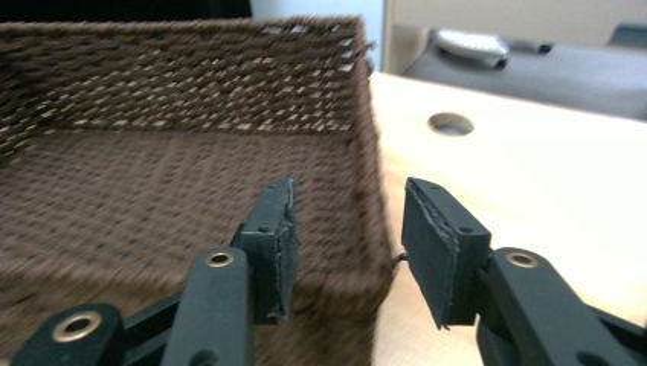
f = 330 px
What's the as-the-crow-flies distance from point <131, 263> to the basket @ <176, 84> (inches)?
That's roughly 7.4in.

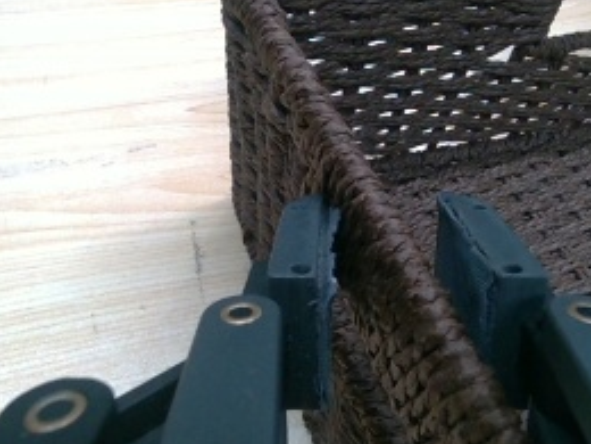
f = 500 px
What's the as-the-crow-flies distance from point <544, 92> to point <483, 37> (inches)?
That's roughly 2.1in.

